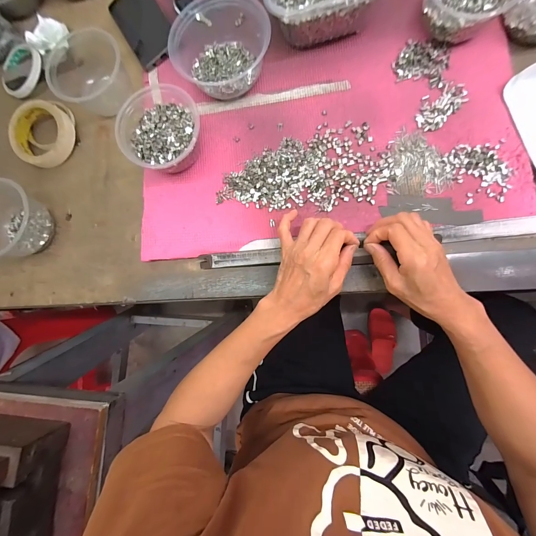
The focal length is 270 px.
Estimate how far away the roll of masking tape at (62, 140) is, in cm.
43.1
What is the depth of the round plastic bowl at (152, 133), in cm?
37.9
